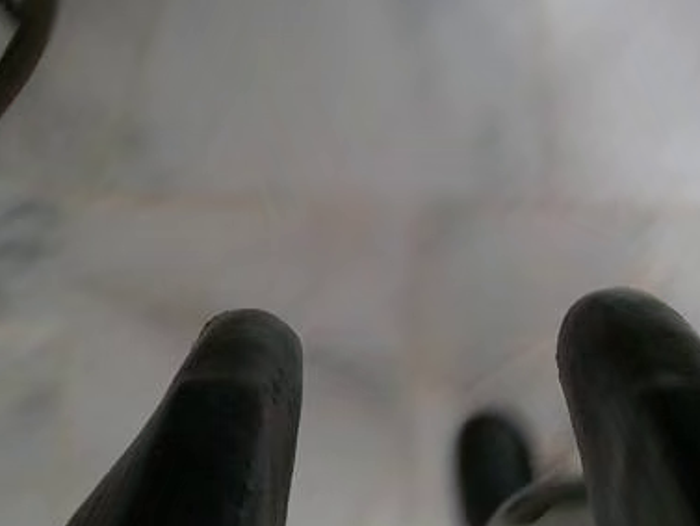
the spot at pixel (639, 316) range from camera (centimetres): 9.2
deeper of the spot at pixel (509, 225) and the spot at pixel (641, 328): spot at pixel (509, 225)
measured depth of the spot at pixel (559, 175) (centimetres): 61.0
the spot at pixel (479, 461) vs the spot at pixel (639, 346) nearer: spot at pixel (639, 346)
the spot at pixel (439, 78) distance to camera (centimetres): 61.9
